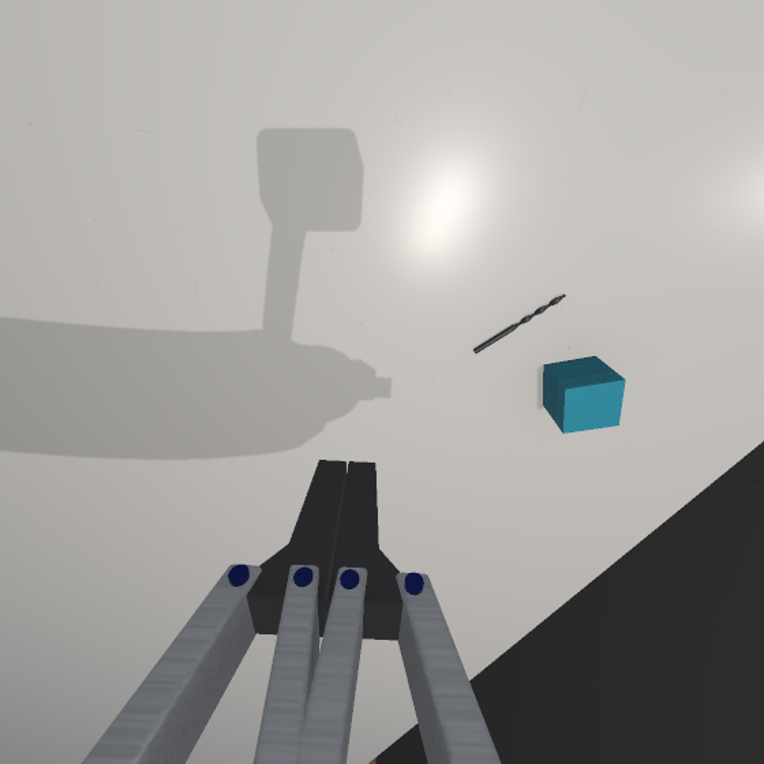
Q1. I wonder which is closer to the gripper fingertips, the spot at pixel (x=56, y=49) or the cube.
A1. cube

Q2. How far must the jaws travel forward to reach the level of the drill bit, in mm? Roughly is fine.
A2. 98

Q3. Which of these is nearer to the robot's fingertips: the spot at pixel (x=40, y=182) or the spot at pixel (x=257, y=658)?
A3. spot at pixel (x=40, y=182)

Q4. Which way is the drill bit from the gripper, left or right?
A4. right

